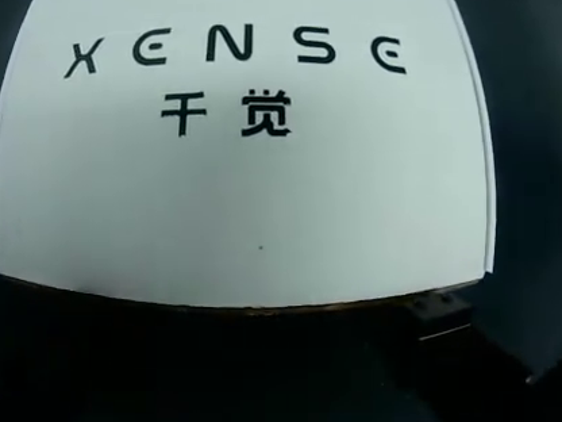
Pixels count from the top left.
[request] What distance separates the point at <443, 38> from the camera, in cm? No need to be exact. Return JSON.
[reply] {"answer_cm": 10}
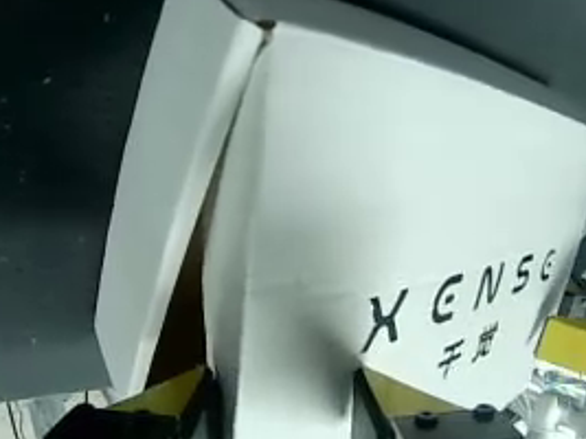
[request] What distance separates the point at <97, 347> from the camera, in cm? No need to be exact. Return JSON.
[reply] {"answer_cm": 18}
